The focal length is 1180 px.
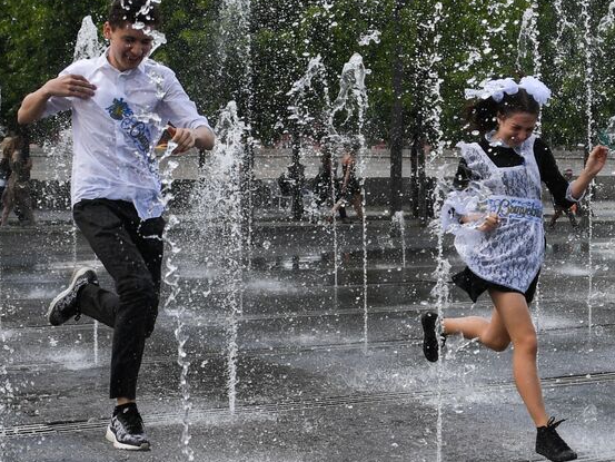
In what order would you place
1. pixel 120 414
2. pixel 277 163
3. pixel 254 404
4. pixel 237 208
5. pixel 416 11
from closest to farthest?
pixel 120 414 < pixel 254 404 < pixel 416 11 < pixel 237 208 < pixel 277 163

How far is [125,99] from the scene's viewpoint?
522 centimetres

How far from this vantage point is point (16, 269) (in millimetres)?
15198

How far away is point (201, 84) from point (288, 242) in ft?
23.7

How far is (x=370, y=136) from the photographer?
40.9 meters

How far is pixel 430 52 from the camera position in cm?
2563

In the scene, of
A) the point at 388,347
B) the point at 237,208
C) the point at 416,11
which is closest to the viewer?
the point at 388,347

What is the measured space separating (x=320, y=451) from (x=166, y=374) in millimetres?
2267

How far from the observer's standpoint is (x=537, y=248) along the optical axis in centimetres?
548

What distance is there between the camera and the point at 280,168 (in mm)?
45835

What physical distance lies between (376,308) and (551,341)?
243 cm

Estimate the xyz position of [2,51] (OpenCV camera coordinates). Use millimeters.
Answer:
(-7837, -4607, 30525)

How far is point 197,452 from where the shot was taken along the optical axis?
5.26m

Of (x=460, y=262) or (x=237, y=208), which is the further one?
(x=237, y=208)

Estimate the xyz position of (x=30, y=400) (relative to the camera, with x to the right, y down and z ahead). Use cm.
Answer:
(-153, 93, 655)

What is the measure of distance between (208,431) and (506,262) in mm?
1642

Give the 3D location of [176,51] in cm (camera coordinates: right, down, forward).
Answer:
(-303, -414, 2735)

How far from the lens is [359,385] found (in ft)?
22.7

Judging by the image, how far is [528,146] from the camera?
5565 millimetres

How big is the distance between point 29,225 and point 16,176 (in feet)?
4.56

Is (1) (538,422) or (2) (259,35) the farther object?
(2) (259,35)

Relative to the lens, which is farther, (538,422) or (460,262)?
(460,262)

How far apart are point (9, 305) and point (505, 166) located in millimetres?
6933
